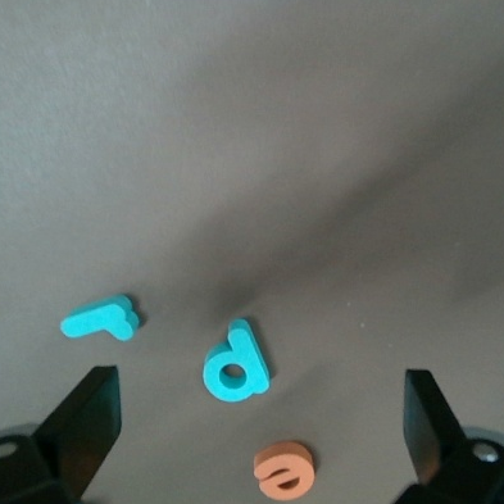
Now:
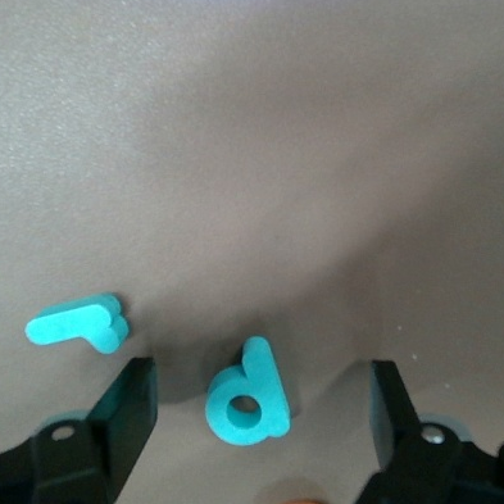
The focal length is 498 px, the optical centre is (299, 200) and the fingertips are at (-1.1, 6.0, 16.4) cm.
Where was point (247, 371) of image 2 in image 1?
[233, 345]
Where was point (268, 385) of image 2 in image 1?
[250, 355]
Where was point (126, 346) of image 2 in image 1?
[139, 333]
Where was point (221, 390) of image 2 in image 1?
[213, 361]
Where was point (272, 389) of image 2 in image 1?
[253, 358]
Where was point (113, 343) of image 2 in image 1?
[128, 332]
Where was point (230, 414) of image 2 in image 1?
[222, 379]
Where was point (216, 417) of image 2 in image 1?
[211, 381]
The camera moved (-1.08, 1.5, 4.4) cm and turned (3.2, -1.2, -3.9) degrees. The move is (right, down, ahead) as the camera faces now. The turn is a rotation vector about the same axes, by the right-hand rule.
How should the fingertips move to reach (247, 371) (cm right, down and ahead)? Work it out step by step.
Same point in image 1: (233, 345)
Lens distortion: small, but the shift is too small to rely on once the turn is undone
Estimated depth ≈ 14.7 cm
Right of the camera = (x − centre x) × depth ÷ focal length = (247 − 299) × 14.7 ÷ 498 = -1.5 cm
Down from the camera = (y − centre y) × depth ÷ focal length = (371 − 200) × 14.7 ÷ 498 = 5.0 cm
Offset = (right, down, depth) − fingertips = (-1.5, 5.0, 14.7) − (-1.1, 6.0, 16.4) = (-0.4, -1.0, -1.7) cm
Would the fingertips close on that exact spot? maybe
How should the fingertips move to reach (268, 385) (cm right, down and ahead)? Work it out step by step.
Same point in image 1: (250, 355)
Lens distortion: small
Without the rotation = (250, 355) rotated by (-3.2, 1.2, 3.9) degrees = (248, 382)
Shift in x = 248 − 268 = -20 px
Pixels from centre = 248 − 299 = -51 px
Depth = (focal length × move right − pixels from centre × move ahead) ÷ shift = (498 × (-1.08) − (-51) × 4.4) ÷ (-20) = (-537.84 − (-224.4)) ÷ (-20) = -313.44 ÷ (-20) = 15.7 cm
Right of the camera = (x − centre x) × depth ÷ focal length = (268 − 299) × 15.7 ÷ 498 = -1.0 cm
Down from the camera = (y − centre y) × depth ÷ focal length = (385 − 200) × 15.7 ÷ 498 = 5.8 cm
Offset = (right, down, depth) − fingertips = (-1.0, 5.8, 15.7) − (-1.1, 6.0, 16.4) = (0.1, -0.2, -0.7) cm
Would the fingertips close on that exact spot? yes
